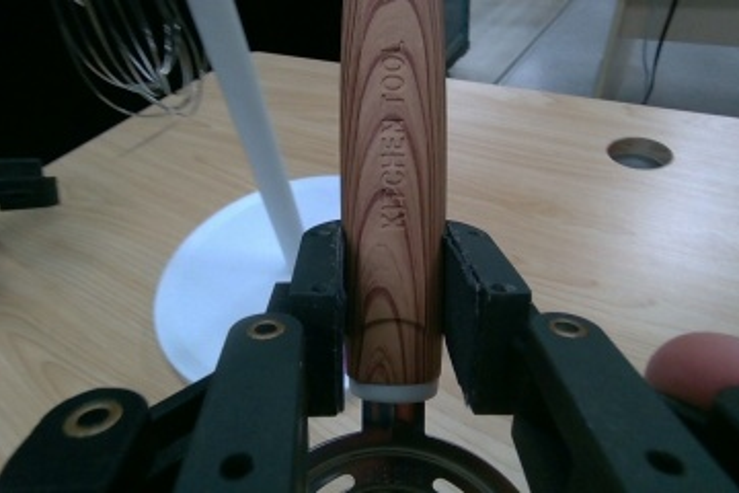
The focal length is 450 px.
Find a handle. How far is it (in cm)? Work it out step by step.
Pixel: (393, 185)
Endpoints: (341, 201), (444, 201)
Size in pixels = 444 - 341 = 103 px
Actual size ~ 2.2 cm
Distance = focal length * actual size / size in pixels = 450 * 2.2 / 103 = 9.6 cm
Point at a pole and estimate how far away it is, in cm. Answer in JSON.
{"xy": [245, 114], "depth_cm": 22.3}
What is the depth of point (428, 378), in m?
0.094
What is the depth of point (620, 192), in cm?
34.3
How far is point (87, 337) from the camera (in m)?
0.303
